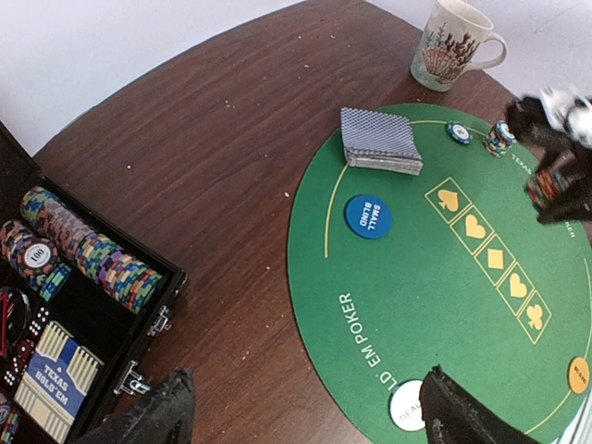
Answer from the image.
Input: How far forward is the black hinged chip case at (104, 314), measured from the fingertips along where the gripper points?
Output: ~11.4 cm
Input: How far must I translate sideways so my jaws align with the black hinged chip case at (104, 314)?
Output: 18.2 cm to the left
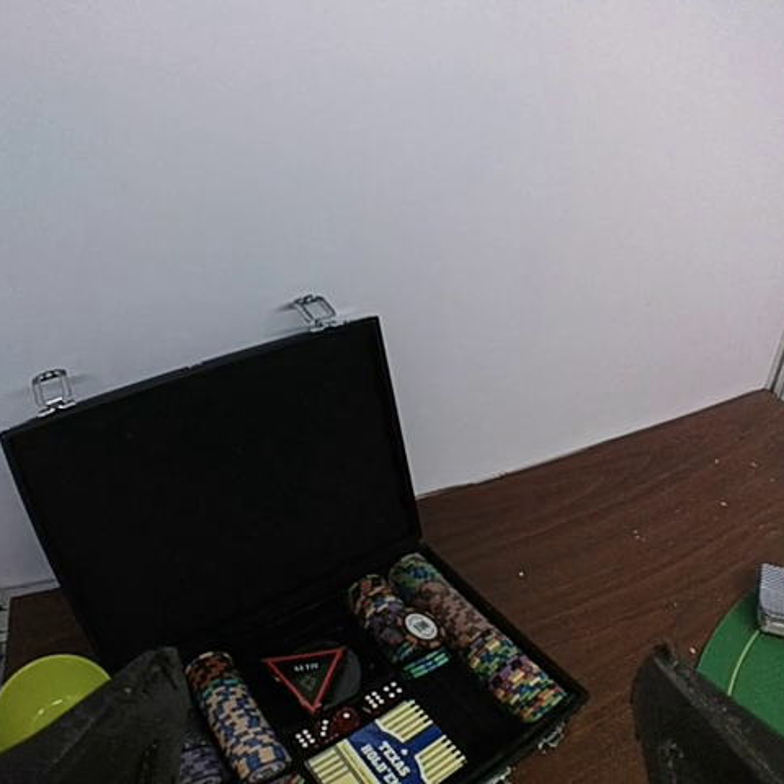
Input: How far forward is the black hinged chip case at (213, 502), measured from the fingertips along where the gripper points?
Output: ~25.4 cm
Input: How far must I translate sideways so my jaws align with the black hinged chip case at (213, 502)?
Output: 14.6 cm to the left
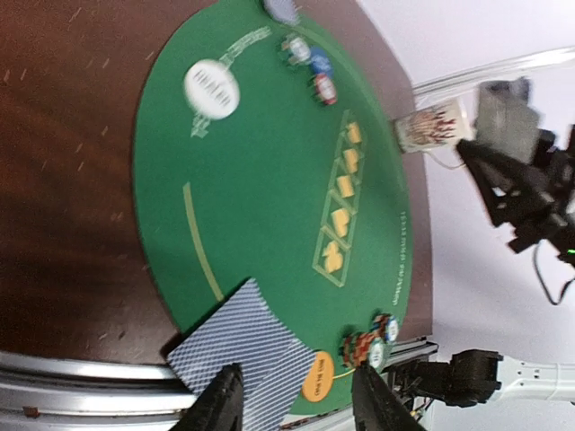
Input: How far forward is the blue chip at (320, 65), measured from the fingertips along where the gripper points?
Output: ~31.8 cm
Input: How far must I translate sideways so my jaws align with the blue chip at (320, 65)?
Output: 2.3 cm to the right
